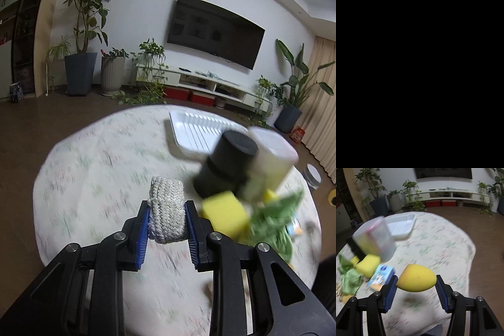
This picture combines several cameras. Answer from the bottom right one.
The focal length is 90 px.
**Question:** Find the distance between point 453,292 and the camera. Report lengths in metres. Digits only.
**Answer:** 0.076

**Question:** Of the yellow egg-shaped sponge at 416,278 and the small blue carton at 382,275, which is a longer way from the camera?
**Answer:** small blue carton

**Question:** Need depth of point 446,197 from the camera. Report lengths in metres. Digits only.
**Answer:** 1.610

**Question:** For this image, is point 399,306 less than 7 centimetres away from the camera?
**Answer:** No

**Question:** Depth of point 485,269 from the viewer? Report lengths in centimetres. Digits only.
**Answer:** 65.4

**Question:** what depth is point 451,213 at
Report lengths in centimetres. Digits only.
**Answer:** 146.9

